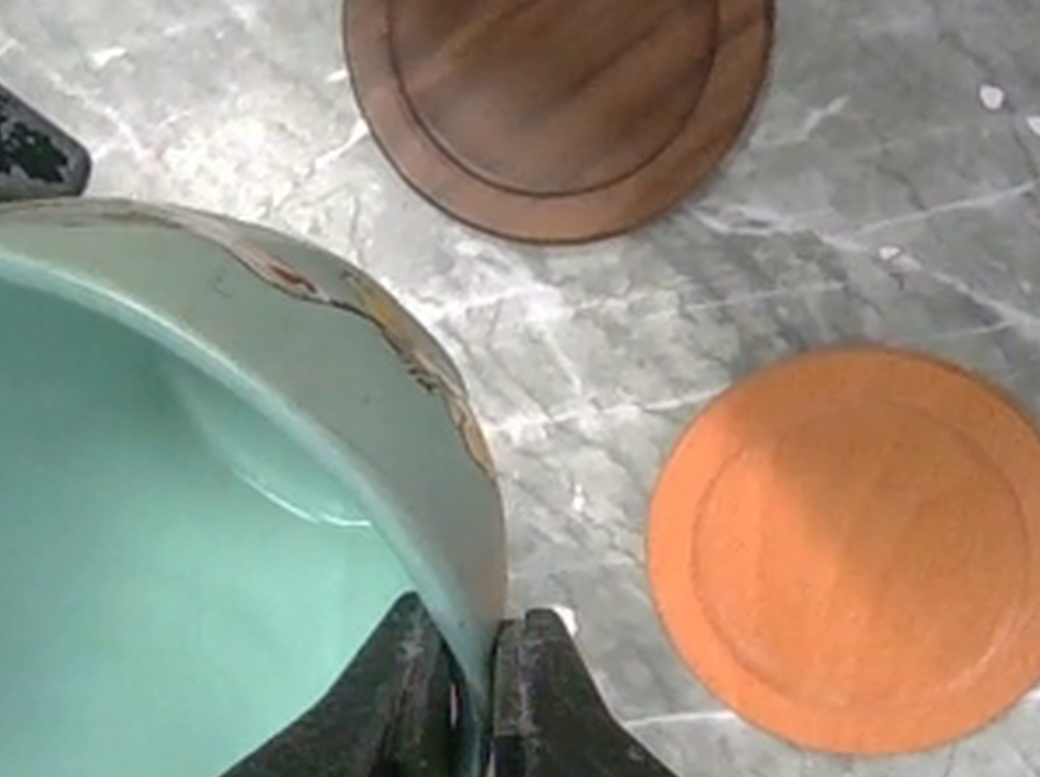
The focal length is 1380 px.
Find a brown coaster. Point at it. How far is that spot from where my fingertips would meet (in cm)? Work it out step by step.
Where the fingertips would meet: at (508, 618), depth: about 14.9 cm
Brown coaster: at (562, 1), depth: about 27.8 cm
Ahead = object depth - fingertip depth = 27.8 - 14.9 = 12.9 cm
Right of the fingertips: about 0.8 cm
Down from the fingertips: about -11.0 cm
Total distance = sqrt(ahead^2 + right^2 + down^2) = sqrt(12.9^2 + 0.8^2 + (-11.0)^2) = 17.0 cm
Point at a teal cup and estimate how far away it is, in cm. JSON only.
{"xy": [71, 481], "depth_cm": 18.6}
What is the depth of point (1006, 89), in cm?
26.6
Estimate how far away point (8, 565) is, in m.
0.180
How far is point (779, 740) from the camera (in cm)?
31.2
